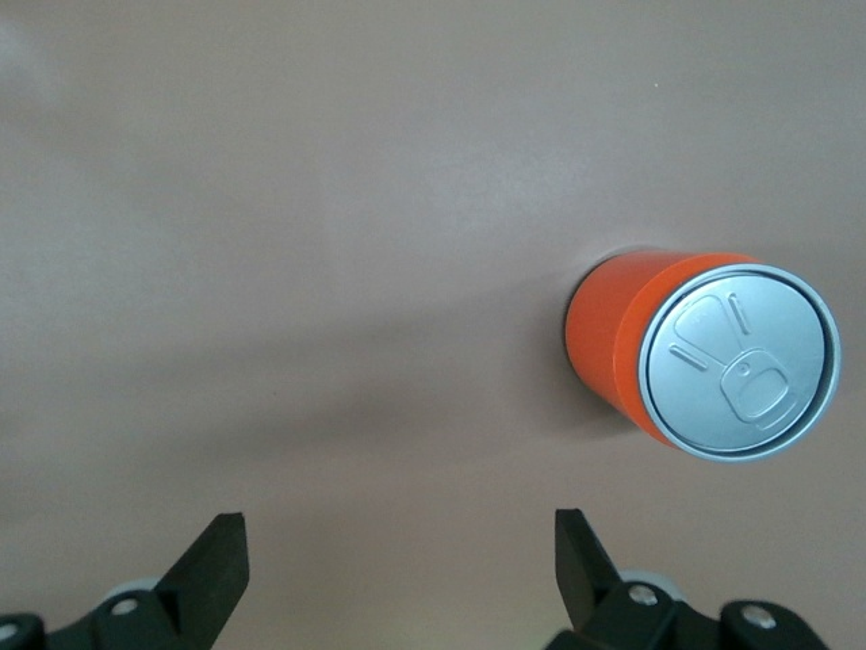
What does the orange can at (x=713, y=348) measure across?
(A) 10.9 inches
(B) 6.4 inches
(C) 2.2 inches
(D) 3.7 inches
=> B
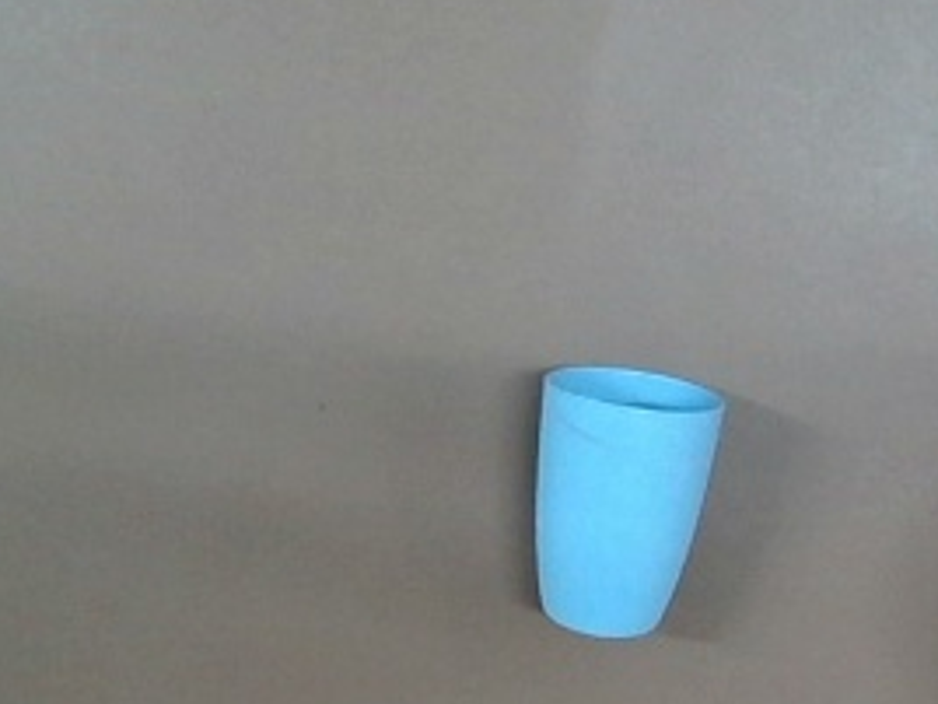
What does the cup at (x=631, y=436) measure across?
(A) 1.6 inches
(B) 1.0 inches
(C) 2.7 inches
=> C
